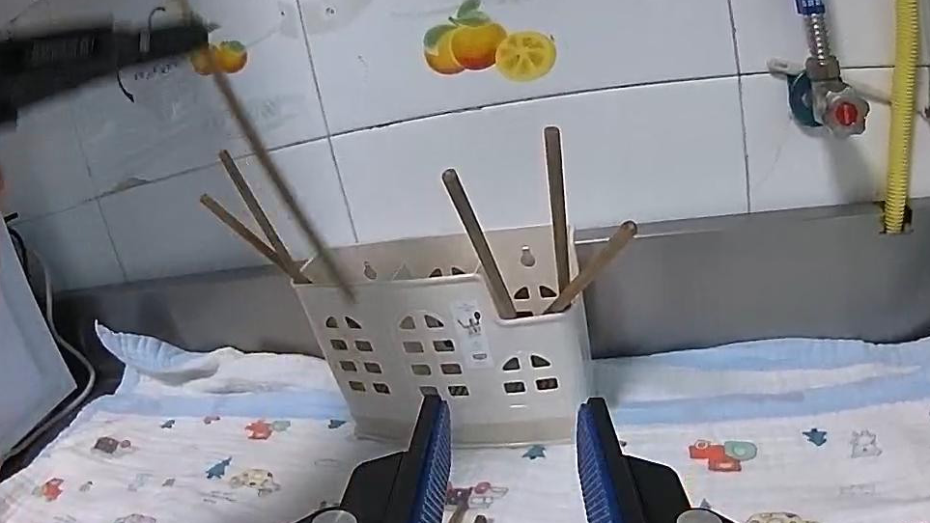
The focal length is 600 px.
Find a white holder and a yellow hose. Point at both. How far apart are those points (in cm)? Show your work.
White holder: pixel (420, 325), depth ≈ 38.2 cm
Yellow hose: pixel (897, 86), depth ≈ 35.8 cm
Gap in the image plane ≈ 38.6 cm
Depth gap = 38.2 - 35.8 = 2.4 cm
Total distance = √(gap in the image plane² + depth gap²) = √(38.6² + 2.4²) = 38.7 cm
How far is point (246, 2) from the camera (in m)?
0.440
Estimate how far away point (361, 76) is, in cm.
45.3
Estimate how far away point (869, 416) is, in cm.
35.2
